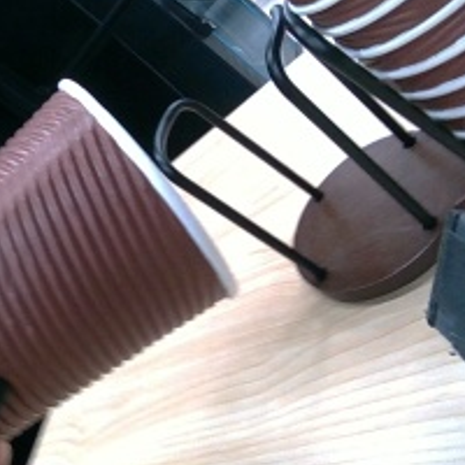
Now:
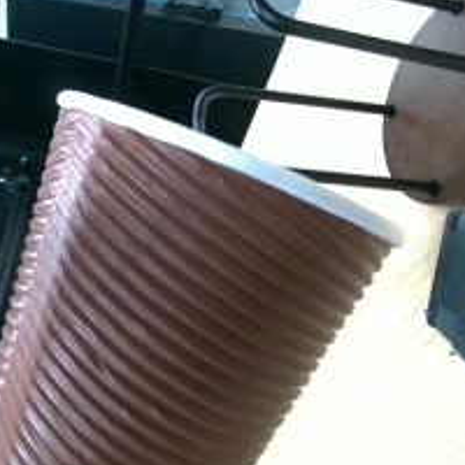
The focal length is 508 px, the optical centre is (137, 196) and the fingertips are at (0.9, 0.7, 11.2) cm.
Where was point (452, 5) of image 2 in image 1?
[406, 138]
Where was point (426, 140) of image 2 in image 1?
[334, 234]
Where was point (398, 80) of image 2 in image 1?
[337, 173]
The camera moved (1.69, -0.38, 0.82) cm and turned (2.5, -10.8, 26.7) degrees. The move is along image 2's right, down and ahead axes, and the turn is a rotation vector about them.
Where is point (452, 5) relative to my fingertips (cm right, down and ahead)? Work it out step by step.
Match in image 1: (406, 138)
Lens distortion: small, but there's too little parallax to triangulate reliably
Depth by eye ≈ 24.7 cm
Right of the camera ≈ 15.5 cm
Down from the camera ≈ -9.4 cm
Offset = (right, down, depth) - fingertips = (15.5, -9.4, 24.7) - (0.9, 0.7, 11.2) = (14.6, -10.1, 13.5) cm
Is that point where the fingertips would close? no
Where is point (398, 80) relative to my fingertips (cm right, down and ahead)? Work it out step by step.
Match in image 1: (337, 173)
Lens distortion: small, but there's too little parallax to triangulate reliably
Depth by eye ≈ 29.1 cm
Right of the camera ≈ 15.1 cm
Down from the camera ≈ -6.8 cm
Offset = (right, down, depth) - fingertips = (15.1, -6.8, 29.1) - (0.9, 0.7, 11.2) = (14.2, -7.5, 17.9) cm
Is that point where the fingertips would close? no
